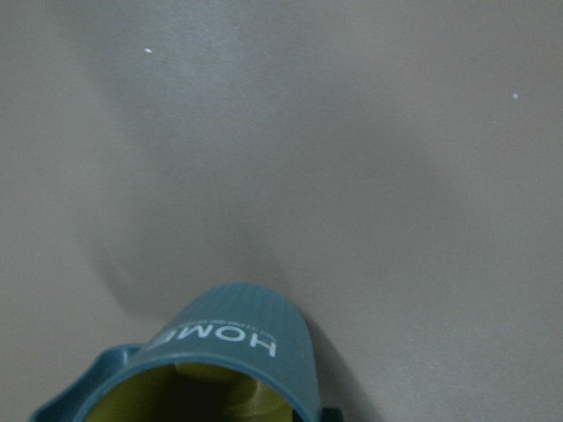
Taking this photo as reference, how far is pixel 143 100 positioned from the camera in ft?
0.846

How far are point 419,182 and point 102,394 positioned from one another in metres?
0.192

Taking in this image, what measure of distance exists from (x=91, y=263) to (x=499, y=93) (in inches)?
10.62

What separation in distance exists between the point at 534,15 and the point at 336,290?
0.648 feet

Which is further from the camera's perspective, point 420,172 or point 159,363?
point 420,172

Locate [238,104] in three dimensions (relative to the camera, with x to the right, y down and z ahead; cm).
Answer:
(-2.7, -6.5, 25.2)

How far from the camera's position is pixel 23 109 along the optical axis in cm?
26.6

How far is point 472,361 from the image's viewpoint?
238 millimetres

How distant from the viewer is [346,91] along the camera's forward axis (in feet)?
0.804

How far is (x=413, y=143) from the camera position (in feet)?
0.791

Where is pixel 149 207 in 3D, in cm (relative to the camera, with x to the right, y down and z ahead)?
(-8.4, -0.1, 25.8)

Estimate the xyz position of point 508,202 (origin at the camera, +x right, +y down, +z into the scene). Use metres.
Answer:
(0.131, -0.004, 0.236)

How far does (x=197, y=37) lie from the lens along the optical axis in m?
0.254

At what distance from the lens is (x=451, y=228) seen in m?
0.239

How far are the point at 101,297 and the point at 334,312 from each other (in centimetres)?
14.9

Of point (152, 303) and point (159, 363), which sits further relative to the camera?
point (152, 303)

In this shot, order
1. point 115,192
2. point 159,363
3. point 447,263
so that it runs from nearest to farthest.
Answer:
point 159,363
point 447,263
point 115,192

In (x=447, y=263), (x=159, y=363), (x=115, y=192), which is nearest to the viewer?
(x=159, y=363)

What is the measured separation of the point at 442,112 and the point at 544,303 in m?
0.126

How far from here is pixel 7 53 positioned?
26.7 cm

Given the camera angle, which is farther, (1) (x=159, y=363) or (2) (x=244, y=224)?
(2) (x=244, y=224)

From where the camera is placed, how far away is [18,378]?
0.877 feet

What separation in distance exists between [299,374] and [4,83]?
0.869ft
